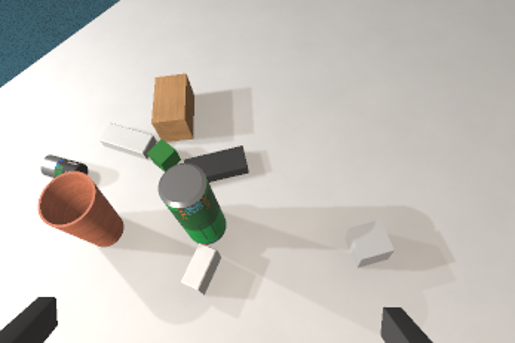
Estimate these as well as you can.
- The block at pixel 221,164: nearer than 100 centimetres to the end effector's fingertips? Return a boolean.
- true
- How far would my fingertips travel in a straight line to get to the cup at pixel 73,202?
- It's 16.7 inches.
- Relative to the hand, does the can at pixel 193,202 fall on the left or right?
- The answer is left.
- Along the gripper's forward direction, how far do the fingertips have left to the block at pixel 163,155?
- Around 16.9 inches forward.
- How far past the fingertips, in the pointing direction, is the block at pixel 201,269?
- Roughly 12.4 inches.
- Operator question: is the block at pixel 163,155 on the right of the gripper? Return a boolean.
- false
